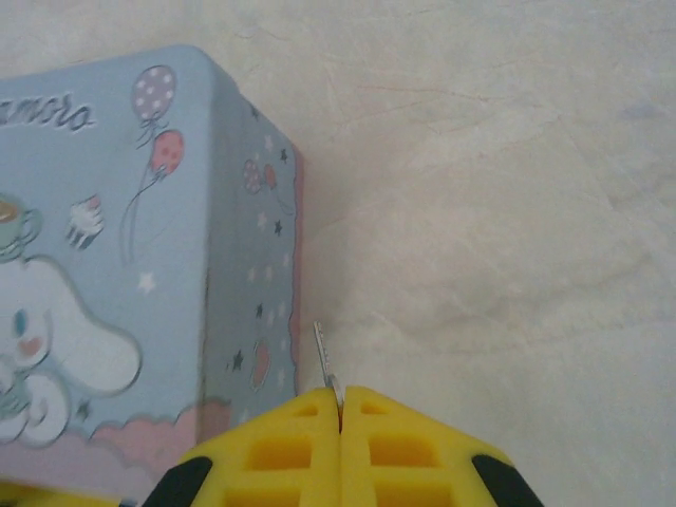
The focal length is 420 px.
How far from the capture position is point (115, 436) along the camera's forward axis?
111mm

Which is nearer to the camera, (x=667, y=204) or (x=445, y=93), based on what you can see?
(x=667, y=204)

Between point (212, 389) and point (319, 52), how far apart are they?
0.505 ft

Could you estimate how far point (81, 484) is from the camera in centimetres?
11.4

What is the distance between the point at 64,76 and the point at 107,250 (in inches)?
2.55

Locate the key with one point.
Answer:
(322, 356)

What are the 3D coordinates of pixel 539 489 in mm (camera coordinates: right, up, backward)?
(74, -84, -147)

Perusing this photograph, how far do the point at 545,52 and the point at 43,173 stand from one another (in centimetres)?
18.6

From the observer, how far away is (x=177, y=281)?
112mm

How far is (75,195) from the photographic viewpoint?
0.126 m

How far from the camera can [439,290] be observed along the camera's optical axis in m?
0.164

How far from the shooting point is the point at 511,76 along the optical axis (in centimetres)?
16.5

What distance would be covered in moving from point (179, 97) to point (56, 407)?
0.097 meters

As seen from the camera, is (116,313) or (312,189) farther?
(312,189)

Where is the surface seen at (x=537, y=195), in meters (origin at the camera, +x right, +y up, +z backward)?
(0.078, 0.022, -0.157)

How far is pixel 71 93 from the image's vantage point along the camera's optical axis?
13.4 cm

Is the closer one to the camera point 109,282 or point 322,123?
point 109,282

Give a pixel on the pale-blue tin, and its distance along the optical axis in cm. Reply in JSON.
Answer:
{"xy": [107, 210], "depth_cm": 12.2}

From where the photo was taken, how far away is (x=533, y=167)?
159mm
